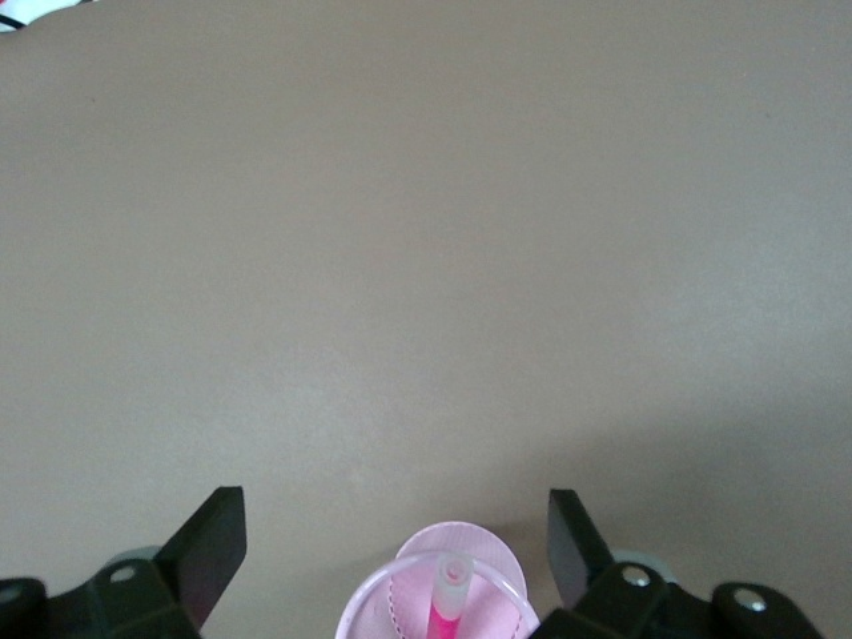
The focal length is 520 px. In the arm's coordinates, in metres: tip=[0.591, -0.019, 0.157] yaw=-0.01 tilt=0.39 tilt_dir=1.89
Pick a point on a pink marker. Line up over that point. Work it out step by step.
Pink marker: pixel (447, 615)
Spot straight below the gripper: (449, 497)
Gap right in the picture ~ 0.006 m
Gap up in the picture ~ -0.046 m
Picture right, in the arm's axes = (cos(yaw), sin(yaw)) = (cos(-0.01), sin(-0.01)) = (1.000, -0.010)
Picture up, in the arm's axes = (-sin(yaw), cos(yaw)) = (0.010, 1.000)
Move = gap right * picture right + gap up * picture up = 0.006 * (1.000, -0.010) + (-0.046) * (0.010, 1.000) = (0.006, -0.046) m
Target = tip + move = (0.591, -0.019) + (0.006, -0.046) = (0.597, -0.065) m
Length of the move = sqrt(0.006**2 + (-0.046)**2) = 0.046 m
Lined up already (within 0.02 m)? 0.046 >= 0.02, so no
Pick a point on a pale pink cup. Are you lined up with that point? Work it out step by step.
Pale pink cup: pixel (362, 607)
Spot straight below the gripper: (449, 497)
Gap right in the picture ~ -0.032 m
Gap up in the picture ~ -0.043 m
Picture right, in the arm's axes = (cos(yaw), sin(yaw)) = (cos(-0.01), sin(-0.01)) = (1.000, -0.010)
Picture up, in the arm's axes = (-sin(yaw), cos(yaw)) = (0.010, 1.000)
Move = gap right * picture right + gap up * picture up = -0.032 * (1.000, -0.010) + (-0.043) * (0.010, 1.000) = (-0.032, -0.043) m
Target = tip + move = (0.591, -0.019) + (-0.032, -0.043) = (0.559, -0.062) m
Length of the move = sqrt((-0.032)**2 + (-0.043)**2) = 0.054 m
Lined up (within 0.02 m)? 0.054 >= 0.02, so no
